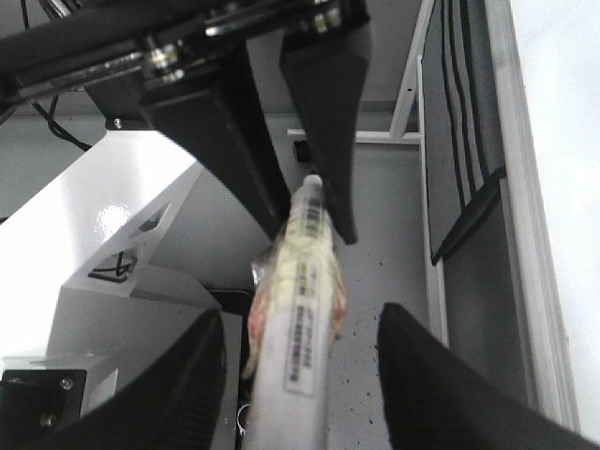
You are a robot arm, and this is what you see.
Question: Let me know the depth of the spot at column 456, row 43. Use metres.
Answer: 0.575 m

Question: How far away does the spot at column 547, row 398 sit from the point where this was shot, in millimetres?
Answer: 256 mm

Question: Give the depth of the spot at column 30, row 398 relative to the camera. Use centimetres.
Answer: 34.5 cm

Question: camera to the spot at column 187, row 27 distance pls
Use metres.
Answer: 0.111 m

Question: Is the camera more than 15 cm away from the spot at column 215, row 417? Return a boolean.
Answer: false

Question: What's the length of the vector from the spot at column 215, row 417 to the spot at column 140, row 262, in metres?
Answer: 0.489 m

